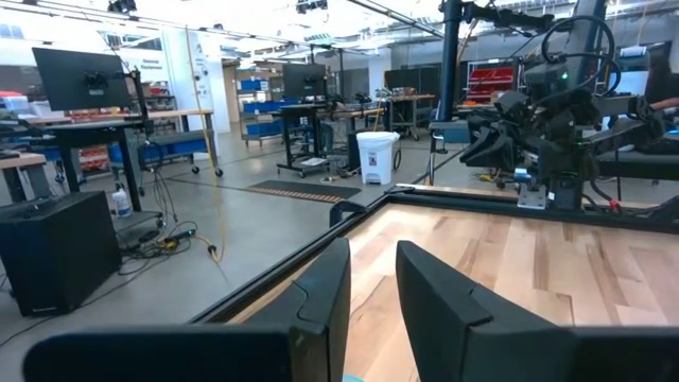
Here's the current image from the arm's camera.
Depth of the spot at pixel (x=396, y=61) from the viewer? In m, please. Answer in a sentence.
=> Looking through the camera, the spot at pixel (x=396, y=61) is about 5.93 metres away.
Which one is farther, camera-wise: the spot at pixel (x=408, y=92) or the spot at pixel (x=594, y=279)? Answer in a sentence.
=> Of the two, the spot at pixel (x=408, y=92) and the spot at pixel (x=594, y=279), the farther is the spot at pixel (x=408, y=92).
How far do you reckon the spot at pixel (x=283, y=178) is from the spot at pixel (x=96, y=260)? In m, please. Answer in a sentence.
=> The real-world distance between the spot at pixel (x=283, y=178) and the spot at pixel (x=96, y=260) is approximately 2.69 metres.
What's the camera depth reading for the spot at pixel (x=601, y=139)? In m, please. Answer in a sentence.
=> From the viewpoint of this photo, the spot at pixel (x=601, y=139) is 0.62 metres away.
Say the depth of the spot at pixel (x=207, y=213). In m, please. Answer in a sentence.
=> Along the camera's viewing axis, the spot at pixel (x=207, y=213) is 3.47 metres out.
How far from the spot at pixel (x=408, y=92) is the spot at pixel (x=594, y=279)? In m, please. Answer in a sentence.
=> The segment joining the spot at pixel (x=594, y=279) and the spot at pixel (x=408, y=92) has a length of 5.55 metres.
